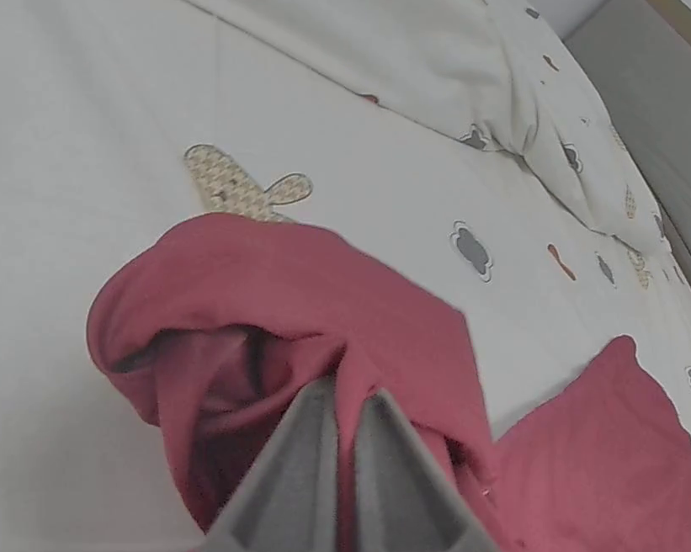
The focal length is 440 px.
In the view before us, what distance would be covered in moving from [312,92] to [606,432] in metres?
0.329

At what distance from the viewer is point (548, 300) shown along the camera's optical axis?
1.177 feet

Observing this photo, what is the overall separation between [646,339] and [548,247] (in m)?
0.205

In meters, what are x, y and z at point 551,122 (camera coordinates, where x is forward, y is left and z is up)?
(0.432, -0.229, 0.159)

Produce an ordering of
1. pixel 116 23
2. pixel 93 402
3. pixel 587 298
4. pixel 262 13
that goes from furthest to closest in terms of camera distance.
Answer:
1. pixel 587 298
2. pixel 262 13
3. pixel 116 23
4. pixel 93 402

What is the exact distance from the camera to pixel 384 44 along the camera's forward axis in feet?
1.071

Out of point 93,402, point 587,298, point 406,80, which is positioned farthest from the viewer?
point 587,298

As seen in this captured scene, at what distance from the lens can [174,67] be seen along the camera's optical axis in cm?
21.8

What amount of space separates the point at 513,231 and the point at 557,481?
215 mm

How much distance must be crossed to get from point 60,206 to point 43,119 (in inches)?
1.72

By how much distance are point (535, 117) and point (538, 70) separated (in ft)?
1.156

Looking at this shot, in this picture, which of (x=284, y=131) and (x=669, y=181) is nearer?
(x=284, y=131)

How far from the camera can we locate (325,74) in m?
0.312

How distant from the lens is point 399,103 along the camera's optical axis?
1.147 feet

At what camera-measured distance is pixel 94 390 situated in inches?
5.16

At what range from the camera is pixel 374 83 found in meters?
0.333

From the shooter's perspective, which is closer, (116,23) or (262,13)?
(116,23)

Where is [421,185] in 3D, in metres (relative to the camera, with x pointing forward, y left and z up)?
(0.321, -0.057, 0.066)

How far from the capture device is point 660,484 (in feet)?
0.975

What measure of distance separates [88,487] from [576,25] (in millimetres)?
1422

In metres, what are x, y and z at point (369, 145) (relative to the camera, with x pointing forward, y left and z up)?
(0.305, -0.018, 0.093)

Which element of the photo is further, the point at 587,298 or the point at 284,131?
the point at 587,298

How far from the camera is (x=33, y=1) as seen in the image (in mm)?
168
